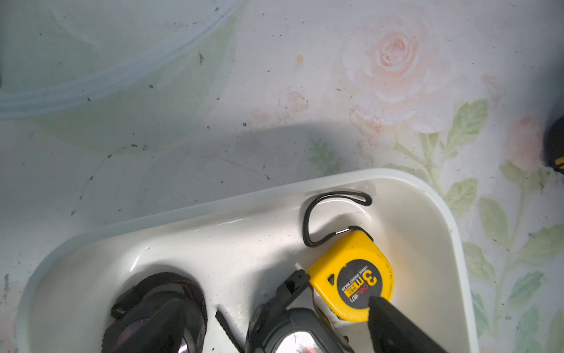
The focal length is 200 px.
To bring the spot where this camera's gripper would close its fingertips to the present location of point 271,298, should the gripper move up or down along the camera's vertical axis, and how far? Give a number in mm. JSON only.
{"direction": "down", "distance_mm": 37}

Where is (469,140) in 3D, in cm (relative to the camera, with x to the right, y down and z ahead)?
(18.1, -4.3, 18.4)

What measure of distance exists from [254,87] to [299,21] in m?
0.066

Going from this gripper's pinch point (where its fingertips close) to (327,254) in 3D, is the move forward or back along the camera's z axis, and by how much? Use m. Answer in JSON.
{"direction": "forward", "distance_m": 0.066}

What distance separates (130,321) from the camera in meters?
0.131

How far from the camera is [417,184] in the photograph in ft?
0.367

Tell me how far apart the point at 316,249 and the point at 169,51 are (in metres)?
0.198

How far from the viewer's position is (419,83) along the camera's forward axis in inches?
7.06

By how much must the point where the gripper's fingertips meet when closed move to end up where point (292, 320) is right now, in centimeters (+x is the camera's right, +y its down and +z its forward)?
(1.1, 3.0, 3.4)

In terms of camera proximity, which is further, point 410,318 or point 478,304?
point 478,304

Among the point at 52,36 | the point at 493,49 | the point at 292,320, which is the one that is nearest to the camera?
the point at 292,320

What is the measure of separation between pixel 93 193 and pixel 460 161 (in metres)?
0.322

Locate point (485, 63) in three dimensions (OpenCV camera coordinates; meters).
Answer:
(0.195, -0.109, 0.184)

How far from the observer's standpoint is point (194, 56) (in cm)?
16.3

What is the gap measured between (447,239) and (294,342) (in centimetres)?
11.1

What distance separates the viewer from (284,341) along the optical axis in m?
0.125

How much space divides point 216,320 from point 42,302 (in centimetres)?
10.7

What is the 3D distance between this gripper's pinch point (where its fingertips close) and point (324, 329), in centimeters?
5.8

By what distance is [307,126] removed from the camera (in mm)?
172

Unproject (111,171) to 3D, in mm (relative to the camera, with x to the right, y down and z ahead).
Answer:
(-133, -13, 160)

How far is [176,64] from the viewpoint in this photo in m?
0.162

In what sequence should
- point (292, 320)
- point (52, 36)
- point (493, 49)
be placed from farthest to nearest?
1. point (493, 49)
2. point (52, 36)
3. point (292, 320)

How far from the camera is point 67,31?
0.510ft

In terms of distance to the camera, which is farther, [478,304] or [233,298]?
[478,304]

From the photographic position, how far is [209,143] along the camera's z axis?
0.543ft

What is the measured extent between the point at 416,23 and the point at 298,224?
20.0 cm

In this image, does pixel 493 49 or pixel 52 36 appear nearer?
pixel 52 36
